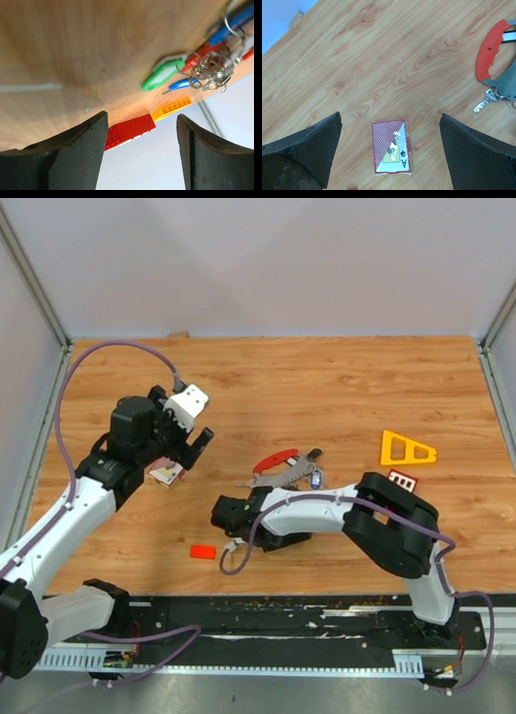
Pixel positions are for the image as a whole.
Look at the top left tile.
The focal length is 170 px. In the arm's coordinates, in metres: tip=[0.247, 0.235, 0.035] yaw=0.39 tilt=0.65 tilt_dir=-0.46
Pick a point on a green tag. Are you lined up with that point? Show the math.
Green tag: at (162, 71)
Spot straight below the gripper: (131, 93)
Offset right in the image: about 0.027 m
Offset up in the image: about 0.034 m
Image right, in the arm's axes = (cos(yaw), sin(yaw)) = (cos(0.39), sin(0.39)) = (0.925, 0.380)
Image up, in the arm's axes = (-sin(yaw), cos(yaw)) = (-0.380, 0.925)
Move = offset right * image right + offset up * image up = 0.027 * (0.925, 0.380) + 0.034 * (-0.380, 0.925) = (0.012, 0.042) m
Goal = tip + move = (0.247, 0.235) + (0.012, 0.042) = (0.259, 0.277) m
Length of the move = sqrt(0.012^2 + 0.042^2) = 0.044 m
Lined up (within 0.02 m)? 0.044 >= 0.02, so no
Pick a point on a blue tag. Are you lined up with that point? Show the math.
Blue tag: at (184, 83)
Spot straight below the gripper: (131, 93)
Offset right in the image: about 0.060 m
Offset up in the image: about -0.045 m, ignoring height (the point only appears above the landing spot because of the viewpoint)
Image right, in the arm's axes = (cos(yaw), sin(yaw)) = (cos(0.39), sin(0.39)) = (0.925, 0.380)
Image up, in the arm's axes = (-sin(yaw), cos(yaw)) = (-0.380, 0.925)
Move = offset right * image right + offset up * image up = 0.060 * (0.925, 0.380) + (-0.045) * (-0.380, 0.925) = (0.073, -0.019) m
Goal = tip + move = (0.247, 0.235) + (0.073, -0.019) = (0.320, 0.216) m
Length of the move = sqrt(0.073^2 + (-0.019)^2) = 0.075 m
Lined up (within 0.02 m)? 0.075 >= 0.02, so no
